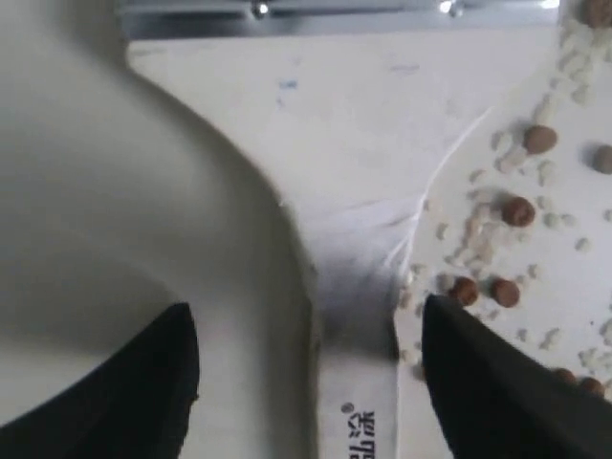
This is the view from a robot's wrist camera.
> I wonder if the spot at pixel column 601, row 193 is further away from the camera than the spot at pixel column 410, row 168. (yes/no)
Yes.
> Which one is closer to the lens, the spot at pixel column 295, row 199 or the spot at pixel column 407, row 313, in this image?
The spot at pixel column 295, row 199.
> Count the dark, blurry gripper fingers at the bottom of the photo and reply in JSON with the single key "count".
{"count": 2}
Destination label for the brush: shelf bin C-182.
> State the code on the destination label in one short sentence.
The destination label code is C-182.
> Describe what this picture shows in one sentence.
A white-handled brush with a metal band lies on a pale surface between two dark gripper fingers, with small brown and whitish specks to its right.
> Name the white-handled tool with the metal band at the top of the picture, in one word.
Brush
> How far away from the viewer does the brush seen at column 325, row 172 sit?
10.6 cm.
